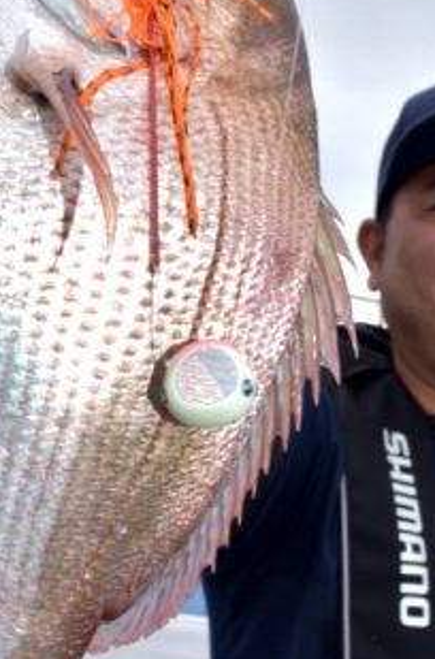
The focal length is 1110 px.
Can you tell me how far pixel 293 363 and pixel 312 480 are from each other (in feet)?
2.22

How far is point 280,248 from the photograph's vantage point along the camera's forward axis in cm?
121

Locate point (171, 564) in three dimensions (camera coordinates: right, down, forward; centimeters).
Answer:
(-5, 26, 123)

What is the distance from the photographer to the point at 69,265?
3.74ft

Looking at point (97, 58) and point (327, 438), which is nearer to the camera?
point (97, 58)

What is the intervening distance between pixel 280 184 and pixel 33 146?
264 mm

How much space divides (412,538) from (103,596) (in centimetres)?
88

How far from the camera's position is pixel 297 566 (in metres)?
1.91

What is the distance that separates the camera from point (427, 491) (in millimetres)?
1999

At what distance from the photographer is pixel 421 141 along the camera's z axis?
2.18m

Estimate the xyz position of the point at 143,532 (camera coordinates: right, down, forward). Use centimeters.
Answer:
(-8, 22, 117)

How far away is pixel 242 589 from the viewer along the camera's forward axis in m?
1.88

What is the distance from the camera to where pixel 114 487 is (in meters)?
1.15

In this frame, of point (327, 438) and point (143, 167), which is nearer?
point (143, 167)

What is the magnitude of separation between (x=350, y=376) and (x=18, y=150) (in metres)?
1.15

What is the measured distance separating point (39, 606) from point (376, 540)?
899 mm

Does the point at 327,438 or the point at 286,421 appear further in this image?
the point at 327,438

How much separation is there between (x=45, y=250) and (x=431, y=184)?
127 cm

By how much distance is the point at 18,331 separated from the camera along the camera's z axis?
1133 millimetres

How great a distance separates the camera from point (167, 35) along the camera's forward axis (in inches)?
48.1

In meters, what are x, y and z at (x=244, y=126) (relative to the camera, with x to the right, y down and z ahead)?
(0.03, -0.22, 1.23)
